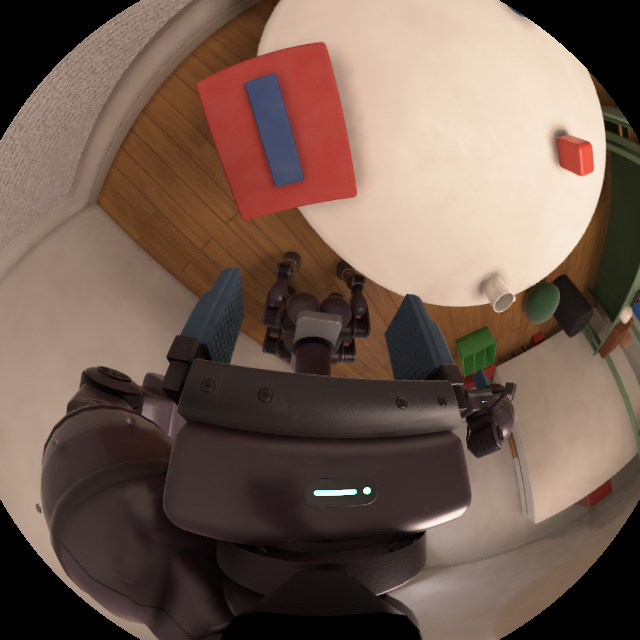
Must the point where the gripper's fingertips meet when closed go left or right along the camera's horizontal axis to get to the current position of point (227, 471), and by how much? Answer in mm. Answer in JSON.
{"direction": "left", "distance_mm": 24}

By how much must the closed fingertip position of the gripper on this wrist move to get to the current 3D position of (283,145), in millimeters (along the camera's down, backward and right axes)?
(-263, -135, -58)

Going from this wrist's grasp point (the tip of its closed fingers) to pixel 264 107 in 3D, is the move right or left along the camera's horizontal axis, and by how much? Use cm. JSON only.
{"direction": "left", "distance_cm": 8.5}

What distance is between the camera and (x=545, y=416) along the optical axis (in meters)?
1.315

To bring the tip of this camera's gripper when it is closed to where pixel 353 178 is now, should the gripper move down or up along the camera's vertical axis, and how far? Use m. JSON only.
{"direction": "up", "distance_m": 0.230}

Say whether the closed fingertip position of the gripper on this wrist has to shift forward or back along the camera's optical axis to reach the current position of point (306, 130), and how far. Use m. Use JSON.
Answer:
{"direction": "forward", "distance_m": 0.125}

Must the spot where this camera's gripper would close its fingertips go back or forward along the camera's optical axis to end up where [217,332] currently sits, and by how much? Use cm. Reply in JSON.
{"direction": "back", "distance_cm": 4.4}

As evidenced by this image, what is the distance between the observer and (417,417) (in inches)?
2.45

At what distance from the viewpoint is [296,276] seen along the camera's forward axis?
144.3 cm

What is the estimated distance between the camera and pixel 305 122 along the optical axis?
24.6 cm

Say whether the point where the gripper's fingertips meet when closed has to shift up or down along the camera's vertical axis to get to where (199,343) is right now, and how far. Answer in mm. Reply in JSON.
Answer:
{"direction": "down", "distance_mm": 18}

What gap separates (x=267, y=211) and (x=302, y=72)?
0.857 feet

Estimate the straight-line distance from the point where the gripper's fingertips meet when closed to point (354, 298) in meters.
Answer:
0.945

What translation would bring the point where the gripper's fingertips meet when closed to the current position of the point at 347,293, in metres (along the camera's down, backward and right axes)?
(-0.178, -1.415, 0.193)

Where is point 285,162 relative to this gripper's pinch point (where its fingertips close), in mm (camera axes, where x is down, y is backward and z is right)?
(-242, -157, -56)

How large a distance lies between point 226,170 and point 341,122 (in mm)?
208

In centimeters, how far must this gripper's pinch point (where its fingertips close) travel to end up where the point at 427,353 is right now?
6.6

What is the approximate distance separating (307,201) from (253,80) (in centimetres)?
24.1

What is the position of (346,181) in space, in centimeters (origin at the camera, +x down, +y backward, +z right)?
(-23.4, -32.1, 4.5)

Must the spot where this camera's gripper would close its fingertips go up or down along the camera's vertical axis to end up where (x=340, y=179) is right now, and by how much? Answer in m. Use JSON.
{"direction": "up", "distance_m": 0.227}
